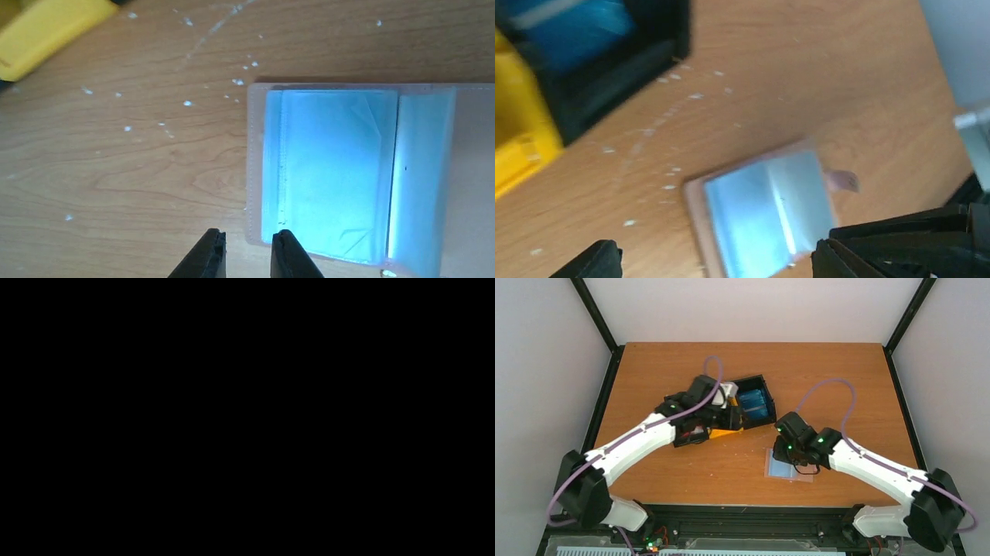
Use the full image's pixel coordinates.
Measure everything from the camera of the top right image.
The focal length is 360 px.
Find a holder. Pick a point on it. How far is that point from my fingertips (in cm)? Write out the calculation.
Where the fingertips would meet: pixel (715, 261), depth ≈ 9.5 cm
Holder: pixel (761, 219), depth ≈ 31.2 cm
Ahead = object depth - fingertip depth = 31.2 - 9.5 = 21.7 cm
Right of the fingertips ≈ 4.3 cm
Down from the fingertips ≈ 4.3 cm
Total distance = √(ahead² + right² + down²) = √(21.7² + 4.3² + 4.3²) = 22.5 cm
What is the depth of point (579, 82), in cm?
24.6
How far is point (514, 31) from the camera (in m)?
0.165
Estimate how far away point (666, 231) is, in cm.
27.5
